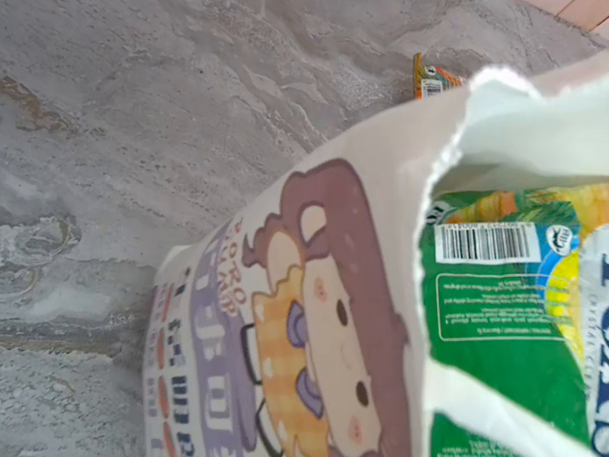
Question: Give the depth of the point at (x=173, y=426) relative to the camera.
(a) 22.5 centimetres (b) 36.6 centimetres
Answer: (a) 22.5 centimetres

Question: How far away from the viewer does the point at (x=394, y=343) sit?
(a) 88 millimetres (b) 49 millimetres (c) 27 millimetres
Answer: (a) 88 millimetres

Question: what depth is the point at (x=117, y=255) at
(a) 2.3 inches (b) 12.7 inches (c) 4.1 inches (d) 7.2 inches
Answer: (b) 12.7 inches

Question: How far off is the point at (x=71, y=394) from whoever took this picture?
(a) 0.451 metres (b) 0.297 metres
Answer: (b) 0.297 metres

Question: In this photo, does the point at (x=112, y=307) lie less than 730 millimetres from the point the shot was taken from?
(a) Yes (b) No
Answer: (a) Yes

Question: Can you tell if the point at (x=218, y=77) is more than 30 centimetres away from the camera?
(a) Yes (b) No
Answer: (a) Yes

